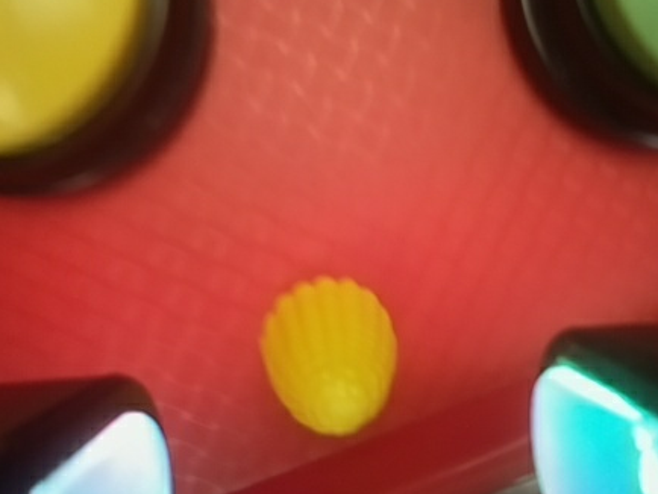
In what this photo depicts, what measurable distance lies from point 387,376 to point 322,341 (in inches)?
0.60

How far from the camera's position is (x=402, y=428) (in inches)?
5.24

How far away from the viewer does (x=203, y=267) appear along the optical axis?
0.415 ft

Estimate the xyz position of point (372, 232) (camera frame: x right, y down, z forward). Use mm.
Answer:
(11, -4, 128)

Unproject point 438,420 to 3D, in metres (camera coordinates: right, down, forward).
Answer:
(0.029, 0.046, 0.132)

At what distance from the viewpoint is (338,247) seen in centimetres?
12.8

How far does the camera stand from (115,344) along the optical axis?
0.417 ft

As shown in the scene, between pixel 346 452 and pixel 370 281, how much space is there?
46 mm

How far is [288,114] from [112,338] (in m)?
0.071

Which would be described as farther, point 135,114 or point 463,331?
point 463,331

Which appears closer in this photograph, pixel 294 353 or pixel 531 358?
pixel 294 353

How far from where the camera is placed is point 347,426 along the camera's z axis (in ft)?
0.309

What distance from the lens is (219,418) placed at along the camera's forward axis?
0.130m

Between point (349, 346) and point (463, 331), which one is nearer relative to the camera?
point (349, 346)

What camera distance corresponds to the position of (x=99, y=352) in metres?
0.127

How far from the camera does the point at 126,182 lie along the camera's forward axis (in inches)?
4.89

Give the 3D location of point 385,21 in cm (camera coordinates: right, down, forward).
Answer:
(1.4, -5.7, 12.3)

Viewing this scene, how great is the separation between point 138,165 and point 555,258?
11.0cm

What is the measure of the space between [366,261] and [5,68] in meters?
0.087

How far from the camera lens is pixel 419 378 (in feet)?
0.433
